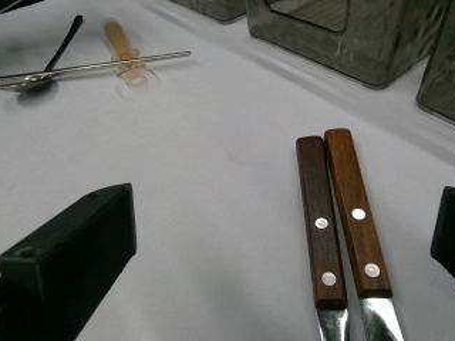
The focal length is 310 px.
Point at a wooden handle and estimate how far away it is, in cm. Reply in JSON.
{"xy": [330, 296], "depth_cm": 12.1}
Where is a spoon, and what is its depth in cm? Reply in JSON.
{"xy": [30, 85], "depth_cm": 27.0}
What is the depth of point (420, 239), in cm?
14.1
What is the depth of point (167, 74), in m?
0.27
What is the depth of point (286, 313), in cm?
12.8
